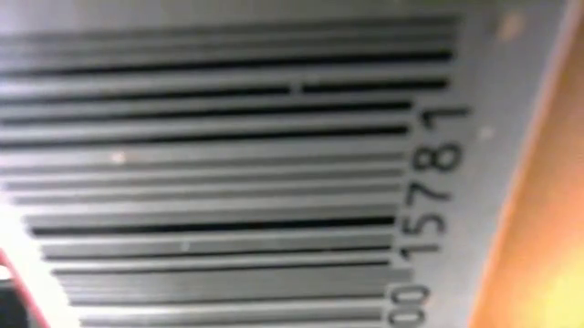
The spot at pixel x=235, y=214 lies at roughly 2.7 cm from the camera.
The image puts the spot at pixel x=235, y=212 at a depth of 2.6 cm.
